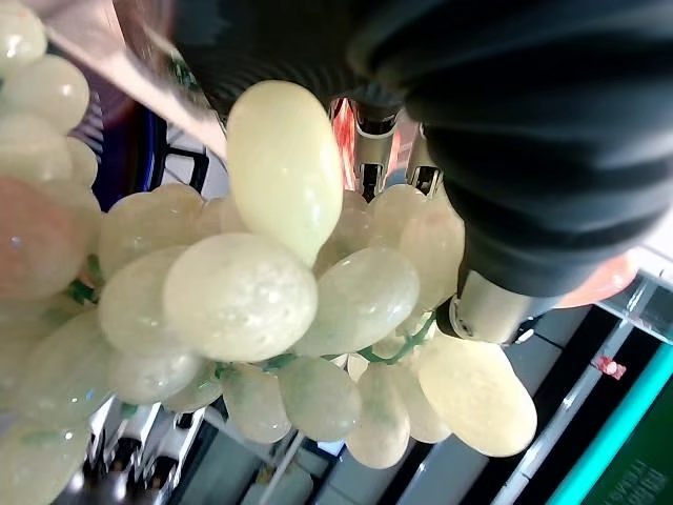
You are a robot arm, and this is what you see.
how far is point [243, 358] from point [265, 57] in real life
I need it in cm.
6.1 centimeters
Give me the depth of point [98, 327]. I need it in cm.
9.1 centimeters
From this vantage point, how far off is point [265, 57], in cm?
6.2 centimeters
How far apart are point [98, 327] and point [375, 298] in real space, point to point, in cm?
7.7 centimeters
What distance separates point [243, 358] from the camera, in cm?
7.3 centimeters
